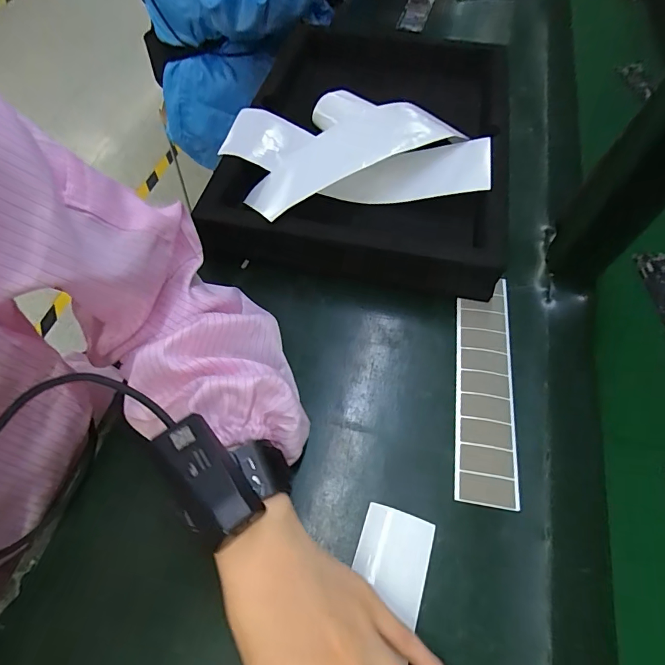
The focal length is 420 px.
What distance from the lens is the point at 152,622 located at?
269 mm

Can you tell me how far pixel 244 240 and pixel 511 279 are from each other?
26.7 centimetres

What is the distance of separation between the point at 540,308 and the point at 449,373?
0.384 feet

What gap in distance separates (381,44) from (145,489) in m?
0.64

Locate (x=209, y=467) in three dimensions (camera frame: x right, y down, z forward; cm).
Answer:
(-6.5, 7.0, 21.8)

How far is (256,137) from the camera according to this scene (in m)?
0.48

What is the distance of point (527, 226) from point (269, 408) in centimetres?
36.8

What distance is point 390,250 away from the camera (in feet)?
1.24

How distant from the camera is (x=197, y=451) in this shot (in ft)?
0.73

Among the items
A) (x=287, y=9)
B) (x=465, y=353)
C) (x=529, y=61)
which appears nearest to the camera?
(x=465, y=353)

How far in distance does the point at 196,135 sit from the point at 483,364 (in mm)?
837

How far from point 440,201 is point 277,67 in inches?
18.75

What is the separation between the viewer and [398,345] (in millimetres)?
384

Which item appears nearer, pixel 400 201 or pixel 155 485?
pixel 155 485

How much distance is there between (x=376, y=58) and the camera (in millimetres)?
616

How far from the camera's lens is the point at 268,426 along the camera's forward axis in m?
0.29

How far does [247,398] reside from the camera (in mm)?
271

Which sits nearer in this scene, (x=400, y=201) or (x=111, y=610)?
(x=111, y=610)

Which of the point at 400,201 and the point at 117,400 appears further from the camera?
the point at 400,201

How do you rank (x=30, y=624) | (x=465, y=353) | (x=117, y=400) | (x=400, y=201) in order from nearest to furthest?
1. (x=30, y=624)
2. (x=117, y=400)
3. (x=465, y=353)
4. (x=400, y=201)

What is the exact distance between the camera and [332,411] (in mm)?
348

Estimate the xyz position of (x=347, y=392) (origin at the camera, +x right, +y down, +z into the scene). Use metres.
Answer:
(0.012, 0.051, 0.357)

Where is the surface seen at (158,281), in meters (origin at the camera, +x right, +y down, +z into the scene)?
(-0.113, -0.033, 0.270)
